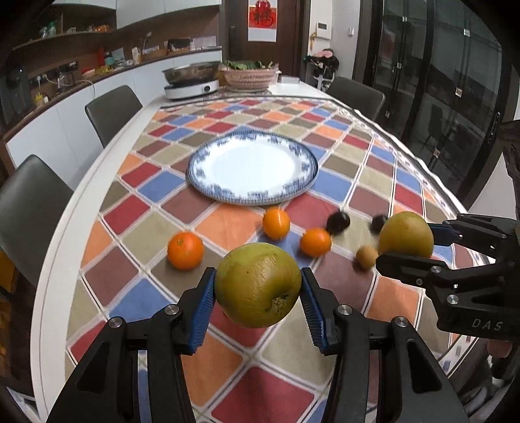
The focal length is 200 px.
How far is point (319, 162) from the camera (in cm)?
35.0
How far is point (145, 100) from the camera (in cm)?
149.1
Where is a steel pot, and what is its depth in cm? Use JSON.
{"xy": [192, 81], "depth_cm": 64.6}
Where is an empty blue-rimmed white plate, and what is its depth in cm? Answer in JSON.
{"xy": [208, 190], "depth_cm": 27.2}
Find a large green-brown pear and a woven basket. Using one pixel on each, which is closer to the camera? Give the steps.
Large green-brown pear: at (258, 285), depth ≈ 9.1 cm
Woven basket: at (250, 76), depth ≈ 64.5 cm
Depths: 9.1 < 64.5
Closer: large green-brown pear
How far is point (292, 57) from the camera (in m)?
1.812
